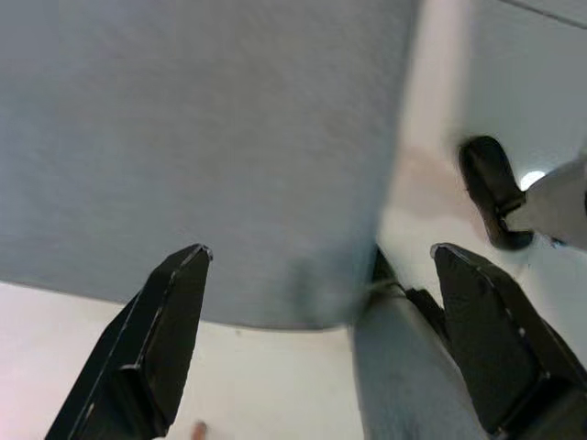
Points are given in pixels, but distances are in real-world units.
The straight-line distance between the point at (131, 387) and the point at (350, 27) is 0.238 meters.
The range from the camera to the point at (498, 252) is 0.649 meters.
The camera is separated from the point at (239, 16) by 0.230 meters.
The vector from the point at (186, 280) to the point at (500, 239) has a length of 0.644 meters.
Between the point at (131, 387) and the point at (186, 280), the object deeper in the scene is the point at (186, 280).
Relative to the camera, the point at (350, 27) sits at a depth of 0.238 meters.
